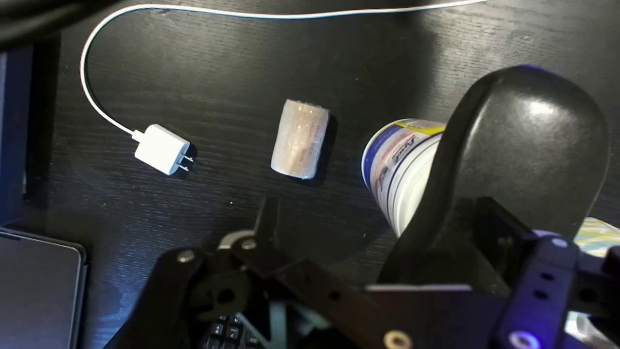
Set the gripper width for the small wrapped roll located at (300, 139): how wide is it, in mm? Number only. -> 49
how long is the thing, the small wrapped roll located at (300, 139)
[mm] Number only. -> 77
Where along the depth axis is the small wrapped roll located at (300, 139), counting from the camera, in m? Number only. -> 0.372
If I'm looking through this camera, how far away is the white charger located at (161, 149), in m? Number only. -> 0.397
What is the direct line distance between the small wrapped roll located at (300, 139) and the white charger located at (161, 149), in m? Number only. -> 0.158
